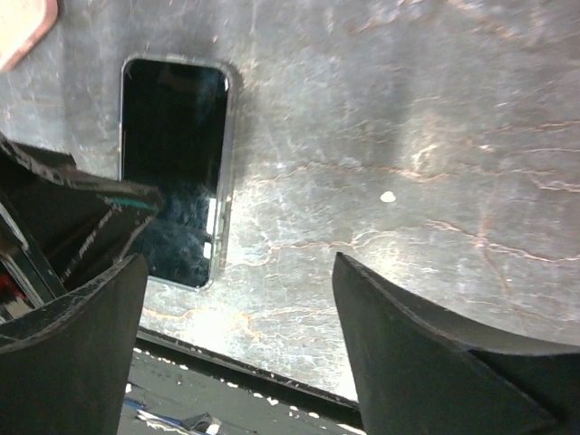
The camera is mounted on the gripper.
Does dragging the phone leftward take it away from the middle of the image? Answer: yes
If this photo were printed on thin paper and viewed from the printed side, on which side would the phone be: left or right? Answer: left
